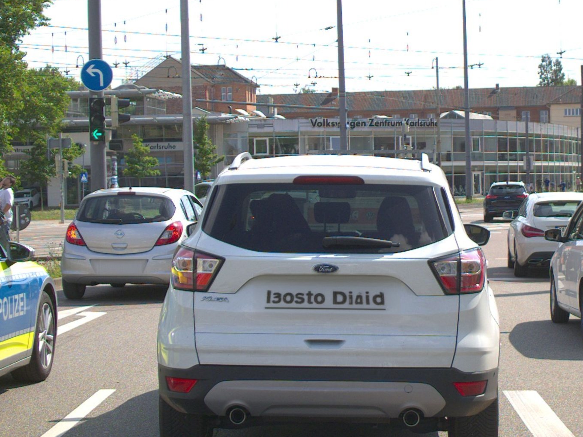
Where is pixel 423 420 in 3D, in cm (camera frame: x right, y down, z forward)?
(63, 96, 701)

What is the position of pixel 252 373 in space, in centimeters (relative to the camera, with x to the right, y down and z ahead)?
(-18, 74, 704)

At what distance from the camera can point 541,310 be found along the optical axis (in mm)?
17807

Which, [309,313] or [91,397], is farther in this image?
[91,397]

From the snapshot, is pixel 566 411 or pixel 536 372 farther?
pixel 536 372

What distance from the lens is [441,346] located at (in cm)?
704

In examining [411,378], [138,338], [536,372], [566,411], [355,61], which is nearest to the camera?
[411,378]

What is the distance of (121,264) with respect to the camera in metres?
18.5

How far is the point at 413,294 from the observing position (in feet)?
23.0

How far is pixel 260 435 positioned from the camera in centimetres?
767

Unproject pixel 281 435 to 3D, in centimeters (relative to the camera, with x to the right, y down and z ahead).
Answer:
(-5, 112, 767)

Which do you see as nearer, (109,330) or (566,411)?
(566,411)

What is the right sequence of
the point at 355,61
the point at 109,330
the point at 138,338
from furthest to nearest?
1. the point at 355,61
2. the point at 109,330
3. the point at 138,338

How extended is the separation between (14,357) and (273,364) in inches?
138

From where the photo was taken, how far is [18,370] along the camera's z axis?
33.7ft

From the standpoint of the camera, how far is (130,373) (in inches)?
465

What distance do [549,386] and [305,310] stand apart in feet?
15.0

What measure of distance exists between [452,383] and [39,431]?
312 centimetres

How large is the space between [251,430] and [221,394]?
0.60 metres

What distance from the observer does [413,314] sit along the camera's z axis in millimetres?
7017

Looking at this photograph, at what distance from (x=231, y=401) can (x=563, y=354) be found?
6.75 metres

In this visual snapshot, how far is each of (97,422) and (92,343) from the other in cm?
464

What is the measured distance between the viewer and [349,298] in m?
7.12
